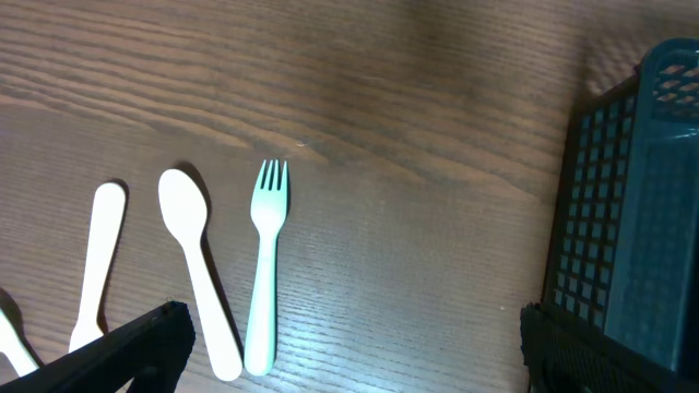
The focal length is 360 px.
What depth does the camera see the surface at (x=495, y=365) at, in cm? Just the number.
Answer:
26.4
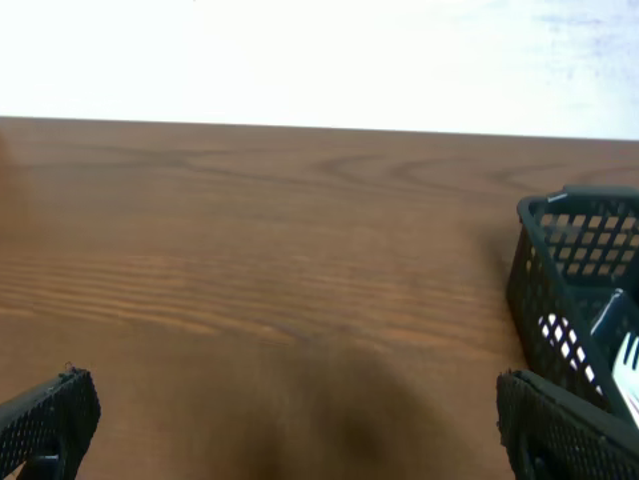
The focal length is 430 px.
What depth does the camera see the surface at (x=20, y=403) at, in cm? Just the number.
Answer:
7.1
